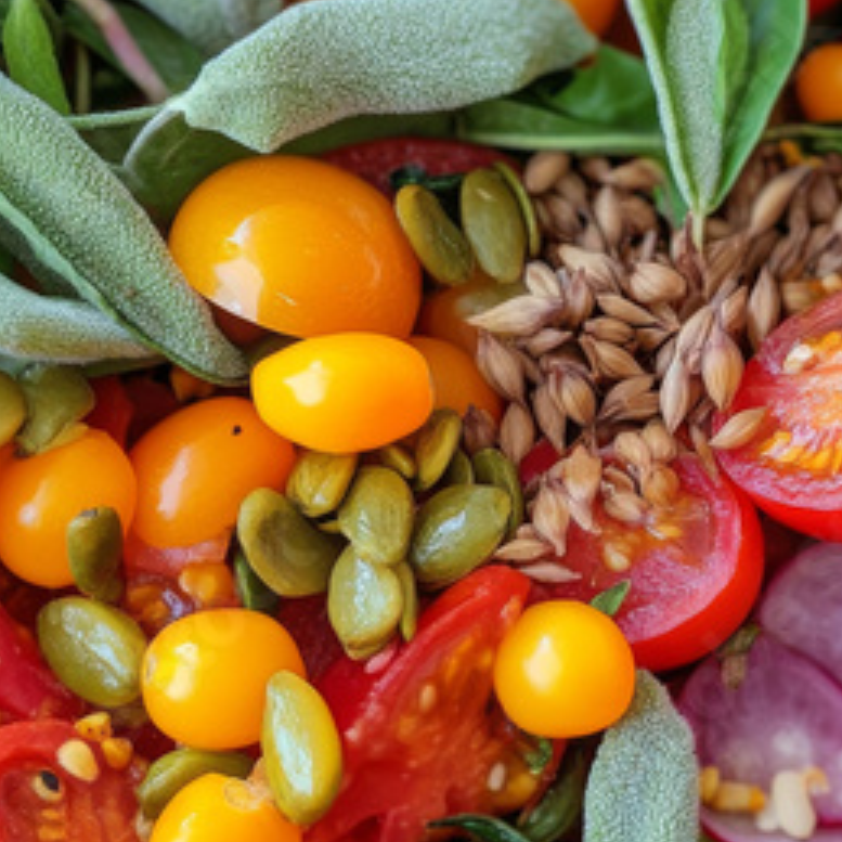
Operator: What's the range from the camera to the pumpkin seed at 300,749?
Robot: about 245 mm
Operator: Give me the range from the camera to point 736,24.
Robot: about 273 mm
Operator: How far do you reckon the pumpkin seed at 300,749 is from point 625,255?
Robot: about 66 mm
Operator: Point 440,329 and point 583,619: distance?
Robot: about 40 mm
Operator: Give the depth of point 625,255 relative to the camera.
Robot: about 276 mm
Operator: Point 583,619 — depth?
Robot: about 254 mm
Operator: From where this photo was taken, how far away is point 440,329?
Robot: about 276 mm
